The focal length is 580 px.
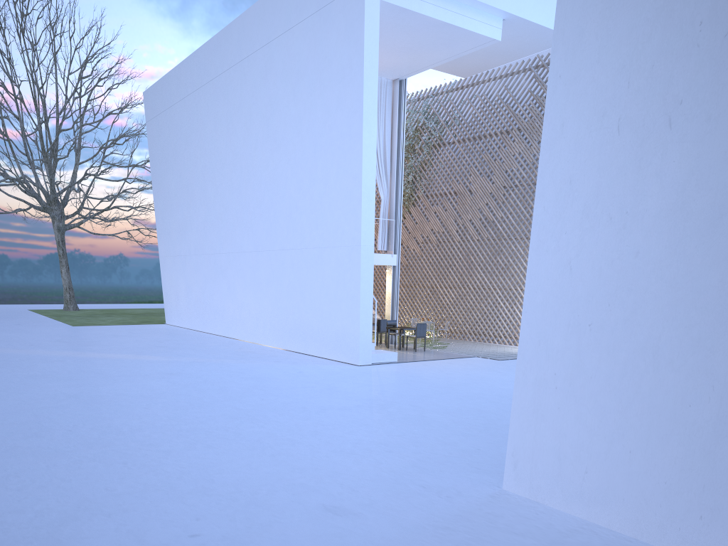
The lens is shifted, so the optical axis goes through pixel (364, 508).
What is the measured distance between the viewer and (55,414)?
453 cm

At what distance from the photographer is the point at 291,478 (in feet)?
10.4

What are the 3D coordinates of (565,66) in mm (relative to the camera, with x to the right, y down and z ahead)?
(814, -1784, 2362)

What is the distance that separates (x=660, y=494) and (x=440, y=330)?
9.45 m

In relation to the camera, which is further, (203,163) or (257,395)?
(203,163)

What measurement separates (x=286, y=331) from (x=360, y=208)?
241cm

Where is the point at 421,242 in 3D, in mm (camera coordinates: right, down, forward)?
(1086, -5038, 11104)

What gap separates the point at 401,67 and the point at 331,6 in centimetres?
190

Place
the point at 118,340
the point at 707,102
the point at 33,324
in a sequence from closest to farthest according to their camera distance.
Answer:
the point at 707,102 < the point at 118,340 < the point at 33,324

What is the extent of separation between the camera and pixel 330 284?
7525mm

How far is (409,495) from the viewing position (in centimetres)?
297

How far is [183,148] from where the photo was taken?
10.5 meters

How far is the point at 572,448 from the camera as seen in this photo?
2.69 metres

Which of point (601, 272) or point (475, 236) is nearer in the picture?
point (601, 272)

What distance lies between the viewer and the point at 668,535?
2394mm

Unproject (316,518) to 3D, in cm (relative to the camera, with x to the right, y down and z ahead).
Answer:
(-22, 5, 266)

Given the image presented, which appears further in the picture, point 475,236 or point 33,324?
point 33,324

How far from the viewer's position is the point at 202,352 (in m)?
8.41

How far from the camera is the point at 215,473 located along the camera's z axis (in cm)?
324

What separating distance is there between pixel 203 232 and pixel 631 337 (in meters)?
9.95

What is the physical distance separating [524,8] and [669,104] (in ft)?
21.9

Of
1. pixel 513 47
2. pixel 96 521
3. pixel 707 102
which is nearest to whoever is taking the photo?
pixel 707 102

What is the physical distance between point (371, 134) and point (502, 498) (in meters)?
5.46
